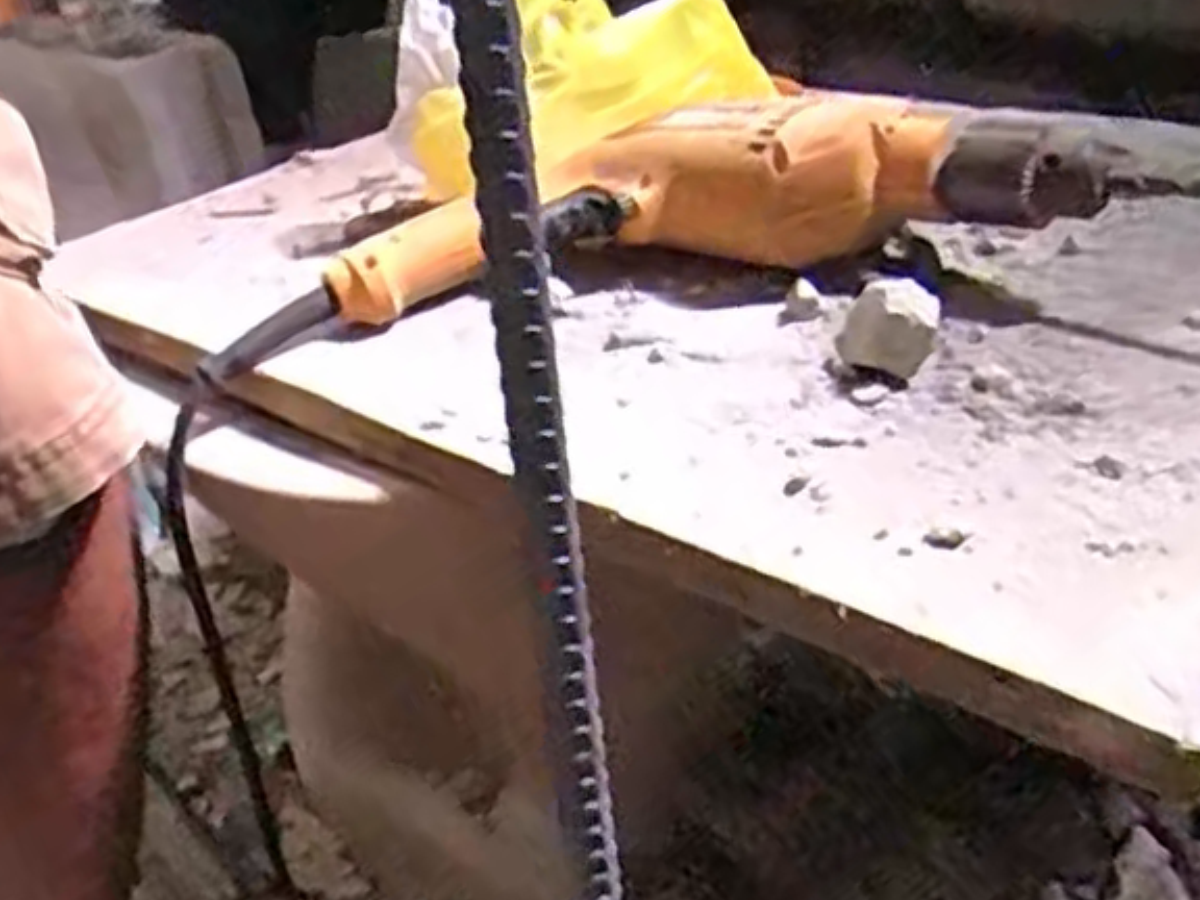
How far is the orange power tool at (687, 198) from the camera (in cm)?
51.8
